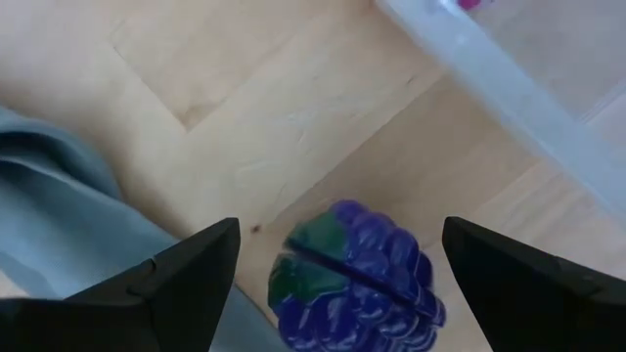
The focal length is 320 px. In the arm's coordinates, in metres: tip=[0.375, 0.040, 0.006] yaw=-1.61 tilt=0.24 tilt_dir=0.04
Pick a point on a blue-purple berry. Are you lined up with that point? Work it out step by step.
Blue-purple berry: at (354, 285)
Spot straight below the gripper: (344, 233)
Offset right in the picture ~ 0.001 m
Offset up in the picture ~ -0.005 m
Picture right, in the arm's axes = (cos(yaw), sin(yaw)) = (cos(-1.61), sin(-1.61)) = (-0.039, -0.999)
Picture up, in the arm's axes = (-sin(yaw), cos(yaw)) = (0.999, -0.039)
Move = offset right * picture right + offset up * picture up = 0.001 * (-0.039, -0.999) + (-0.005) * (0.999, -0.039) = (-0.005, -0.001) m
New position = tip + move = (0.375, 0.040) + (-0.005, -0.001) = (0.370, 0.039) m
Length of the move = sqrt((-0.005)**2 + (-0.001)**2) = 0.005 m
Lined up (within 0.02 m)? 0.005 < 0.02, so yes
